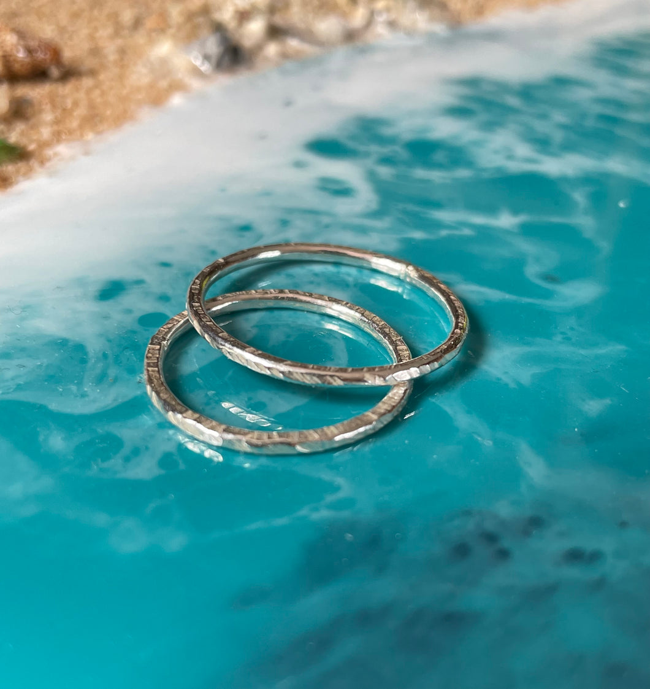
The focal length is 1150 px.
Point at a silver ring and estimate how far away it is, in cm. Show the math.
Position in the image: (327, 371)
Edge pixels: (187, 300), (465, 331)
Size in the image = √((465 - 187)² + (331 - 300)²) = 280 px
Real size ≈ 2.0 cm
Depth = focal length · real size / size in the image = 1150 · 2.0 / 280 = 8.2 cm
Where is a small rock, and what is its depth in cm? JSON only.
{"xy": [216, 52], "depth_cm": 11.6}
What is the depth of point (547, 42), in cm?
13.0
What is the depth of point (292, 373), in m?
0.077
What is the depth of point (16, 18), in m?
0.123
